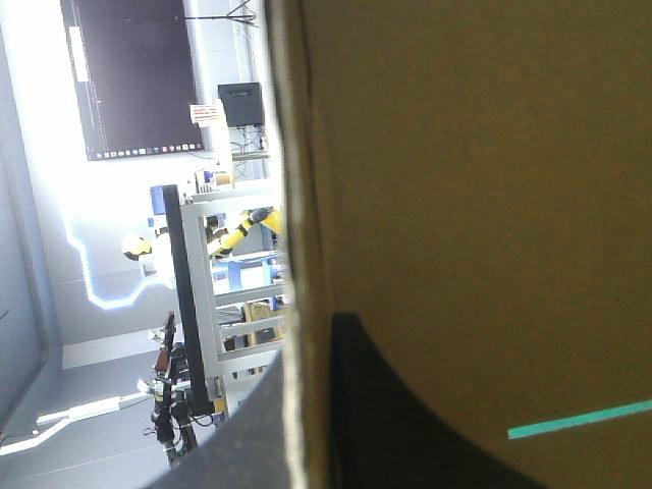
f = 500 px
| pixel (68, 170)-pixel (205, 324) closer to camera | pixel (205, 324) |
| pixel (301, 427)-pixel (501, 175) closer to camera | pixel (301, 427) |
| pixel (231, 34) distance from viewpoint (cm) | 508 |
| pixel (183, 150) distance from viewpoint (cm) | 511 |
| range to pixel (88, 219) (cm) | 513 |
